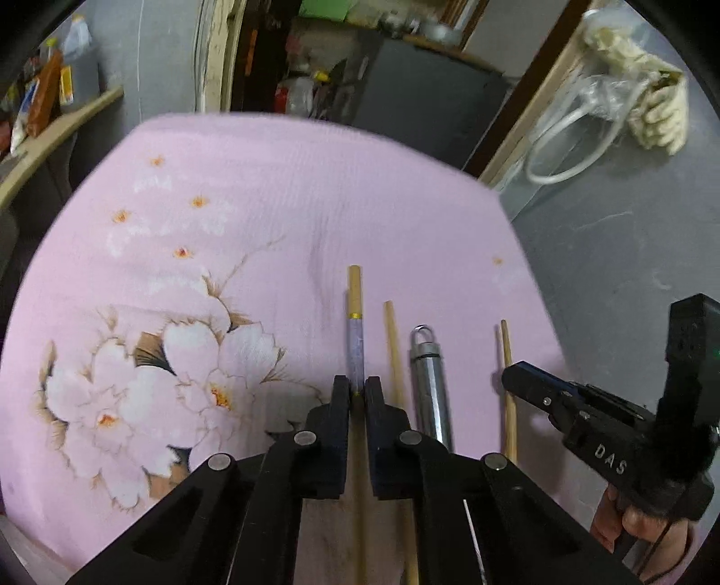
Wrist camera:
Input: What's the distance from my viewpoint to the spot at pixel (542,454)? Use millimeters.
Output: 157
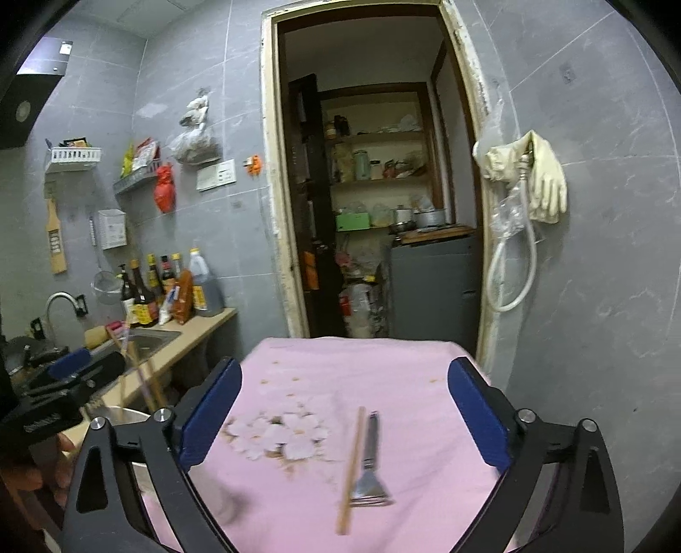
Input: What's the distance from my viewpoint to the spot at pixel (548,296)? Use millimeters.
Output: 595
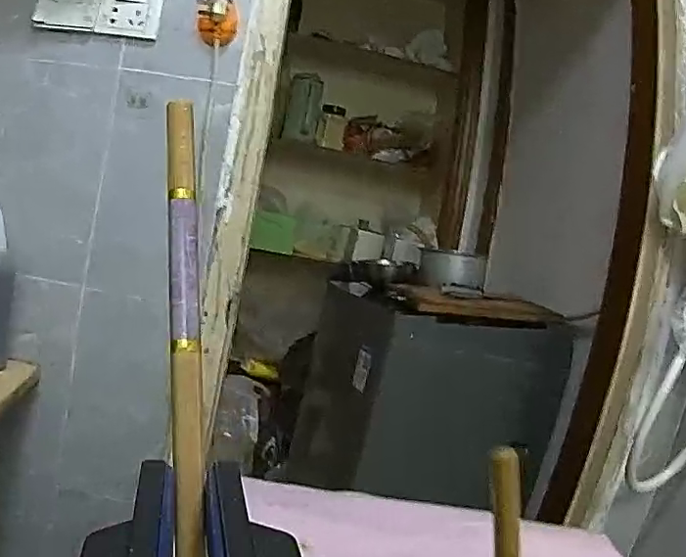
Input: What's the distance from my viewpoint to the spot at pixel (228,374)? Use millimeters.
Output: 1820
